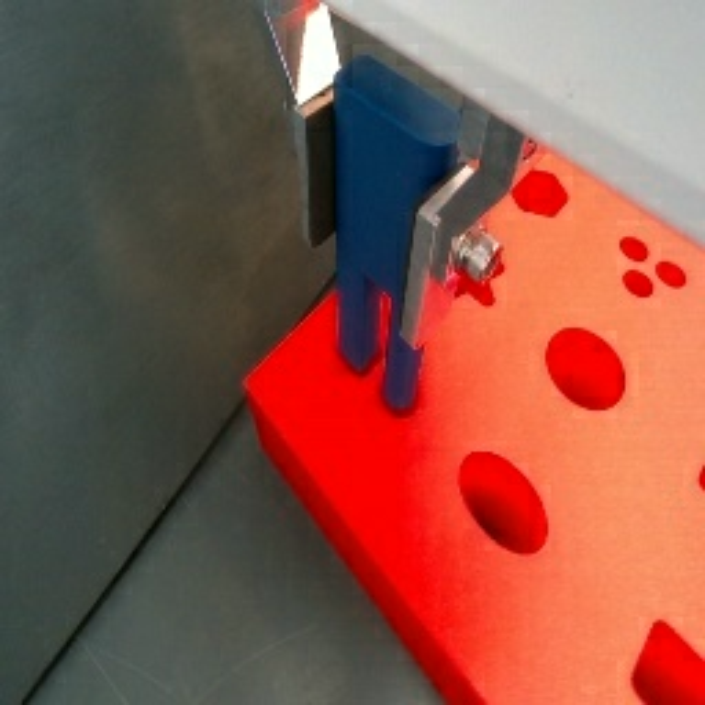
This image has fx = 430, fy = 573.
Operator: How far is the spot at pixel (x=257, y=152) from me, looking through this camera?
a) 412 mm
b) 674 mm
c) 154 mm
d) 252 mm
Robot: d)
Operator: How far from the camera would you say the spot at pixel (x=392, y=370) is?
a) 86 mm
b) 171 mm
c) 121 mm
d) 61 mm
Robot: b)
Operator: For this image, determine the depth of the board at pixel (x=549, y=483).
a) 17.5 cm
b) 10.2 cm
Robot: a)
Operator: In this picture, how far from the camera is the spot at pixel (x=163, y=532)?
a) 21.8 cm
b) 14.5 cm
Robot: a)
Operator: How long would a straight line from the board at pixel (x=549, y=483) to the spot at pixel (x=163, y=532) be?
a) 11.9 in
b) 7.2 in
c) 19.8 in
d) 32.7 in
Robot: b)
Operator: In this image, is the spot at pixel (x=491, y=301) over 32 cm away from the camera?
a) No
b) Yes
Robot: a)
